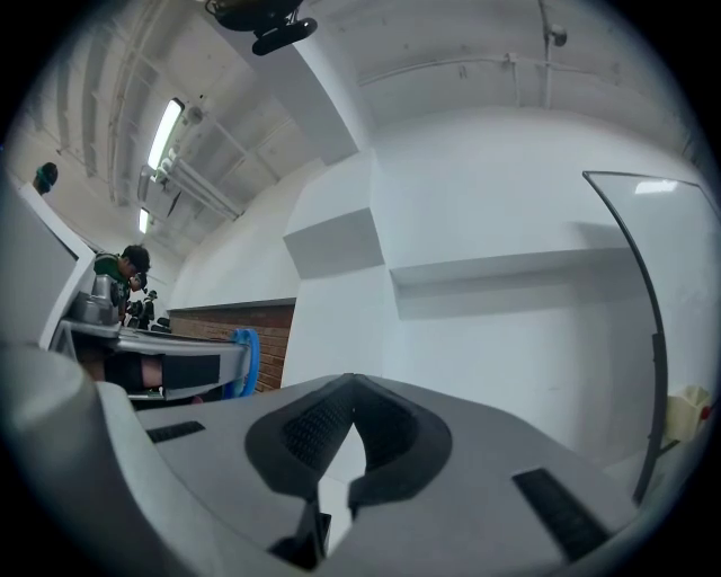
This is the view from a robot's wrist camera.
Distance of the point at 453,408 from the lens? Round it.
6 centimetres
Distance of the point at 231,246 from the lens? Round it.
164 centimetres
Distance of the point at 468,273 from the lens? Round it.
57 centimetres
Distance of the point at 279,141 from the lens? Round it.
140 centimetres
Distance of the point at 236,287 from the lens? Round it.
116 centimetres
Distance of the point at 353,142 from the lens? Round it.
72 centimetres
